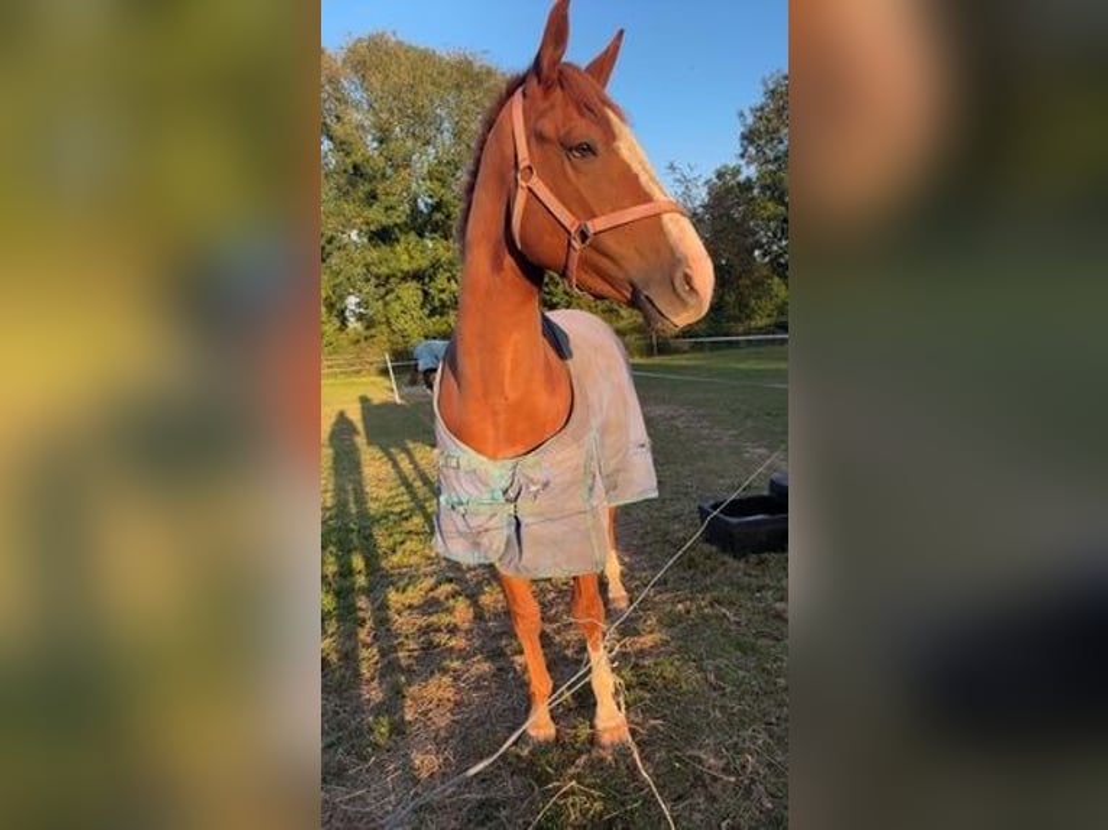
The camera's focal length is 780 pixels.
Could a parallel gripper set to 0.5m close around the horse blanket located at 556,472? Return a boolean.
false
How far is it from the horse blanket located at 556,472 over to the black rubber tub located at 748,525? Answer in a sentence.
The horse blanket located at 556,472 and the black rubber tub located at 748,525 sit about 1.87m from each other.
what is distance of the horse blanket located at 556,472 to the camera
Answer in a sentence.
The horse blanket located at 556,472 is at a depth of 2.63m.
